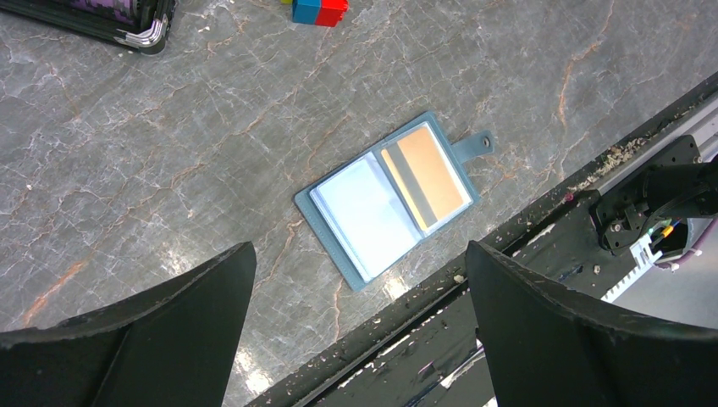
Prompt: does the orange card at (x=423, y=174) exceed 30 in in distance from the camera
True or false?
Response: false

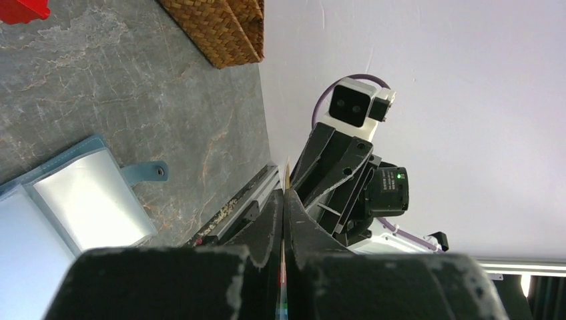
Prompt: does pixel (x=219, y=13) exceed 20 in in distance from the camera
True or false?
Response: false

